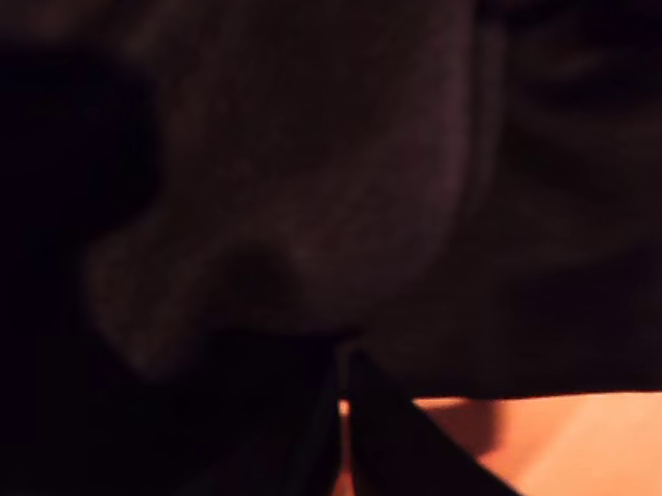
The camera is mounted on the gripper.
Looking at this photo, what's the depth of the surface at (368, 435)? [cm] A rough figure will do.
roughly 10 centimetres
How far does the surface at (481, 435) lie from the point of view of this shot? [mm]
roughly 167 millimetres
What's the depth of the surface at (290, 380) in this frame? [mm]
roughly 139 millimetres
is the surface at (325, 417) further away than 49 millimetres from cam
yes
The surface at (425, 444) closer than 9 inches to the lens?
yes
